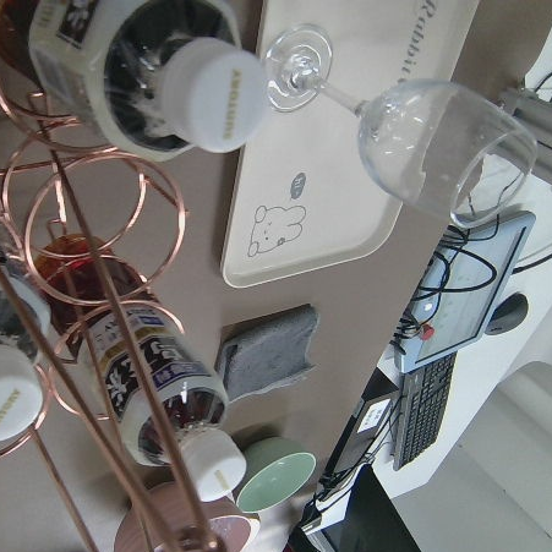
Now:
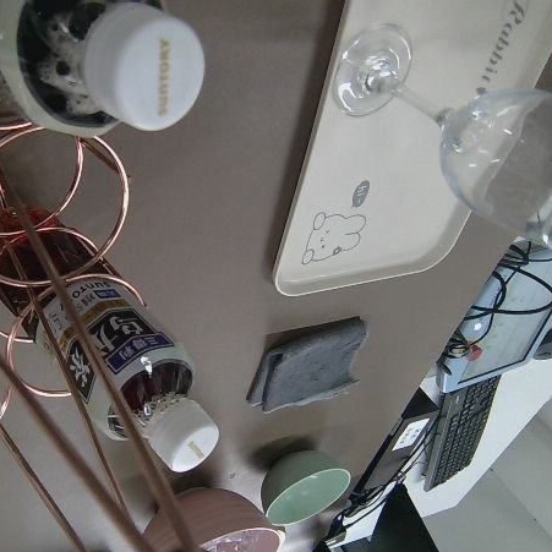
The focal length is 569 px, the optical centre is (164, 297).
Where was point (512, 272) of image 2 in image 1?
[455, 252]
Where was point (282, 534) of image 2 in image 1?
[254, 521]
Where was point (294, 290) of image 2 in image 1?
[243, 282]
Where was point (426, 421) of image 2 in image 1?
[387, 402]
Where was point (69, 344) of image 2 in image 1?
moved
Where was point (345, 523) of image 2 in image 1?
[320, 507]
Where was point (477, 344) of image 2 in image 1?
[429, 324]
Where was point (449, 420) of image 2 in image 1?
[411, 399]
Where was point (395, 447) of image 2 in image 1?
[360, 429]
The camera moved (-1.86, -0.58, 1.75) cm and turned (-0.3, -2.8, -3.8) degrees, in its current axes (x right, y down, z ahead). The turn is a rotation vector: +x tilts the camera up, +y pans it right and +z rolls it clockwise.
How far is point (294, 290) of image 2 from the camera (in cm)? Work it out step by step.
In image 1: (243, 282)
Lens distortion: small
Corrected for the turn = (243, 282) rotated by (0.3, 2.8, 3.8) degrees = (272, 285)
Disparity in x = 272 - 294 = -22 px
Pixels from centre = 272 - 164 = 108 px
Depth = (focal length × move right - pixels from centre × move ahead) / disparity = (569 × (-1.86) - 108 × 1.75) / (-22) = (-1058.34 - 189) / (-22) = -1247.34 / (-22) = 56.7 cm
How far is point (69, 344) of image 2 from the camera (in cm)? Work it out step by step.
In image 1: it moved, so can't triangulate
Estimated depth ≈ 30.5 cm
